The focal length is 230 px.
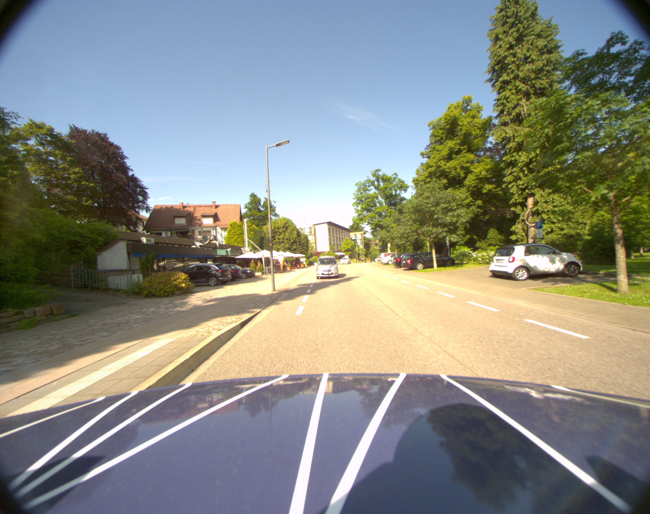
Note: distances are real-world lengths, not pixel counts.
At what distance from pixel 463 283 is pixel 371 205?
33714mm

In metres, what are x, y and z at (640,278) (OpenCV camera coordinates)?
(11.32, 0.67, 8.23)

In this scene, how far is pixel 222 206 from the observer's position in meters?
54.3

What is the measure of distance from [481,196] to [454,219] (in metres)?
17.4

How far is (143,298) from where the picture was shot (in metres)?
10.1

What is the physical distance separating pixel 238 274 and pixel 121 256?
720cm

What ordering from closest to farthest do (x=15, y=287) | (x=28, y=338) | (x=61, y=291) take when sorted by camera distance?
(x=28, y=338)
(x=15, y=287)
(x=61, y=291)

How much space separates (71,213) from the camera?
1170 inches

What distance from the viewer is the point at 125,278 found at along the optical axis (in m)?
10.8

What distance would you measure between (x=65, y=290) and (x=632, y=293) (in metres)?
21.3

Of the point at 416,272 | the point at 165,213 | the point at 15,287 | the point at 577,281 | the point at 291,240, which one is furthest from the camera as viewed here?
the point at 165,213

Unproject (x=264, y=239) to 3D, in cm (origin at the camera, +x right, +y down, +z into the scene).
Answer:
(-1202, -389, 4475)

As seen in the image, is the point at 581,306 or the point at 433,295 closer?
the point at 581,306

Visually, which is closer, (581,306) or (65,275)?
(581,306)

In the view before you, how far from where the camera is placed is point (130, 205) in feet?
129

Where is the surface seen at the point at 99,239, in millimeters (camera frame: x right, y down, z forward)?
(-12451, -1128, 12549)

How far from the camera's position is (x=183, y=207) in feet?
171

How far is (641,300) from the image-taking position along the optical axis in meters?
6.26

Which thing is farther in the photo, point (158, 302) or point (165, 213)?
point (165, 213)

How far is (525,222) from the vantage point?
2403 cm

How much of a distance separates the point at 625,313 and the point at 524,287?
375cm

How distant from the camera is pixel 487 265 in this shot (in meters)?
16.9

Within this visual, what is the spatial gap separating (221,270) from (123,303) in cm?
613
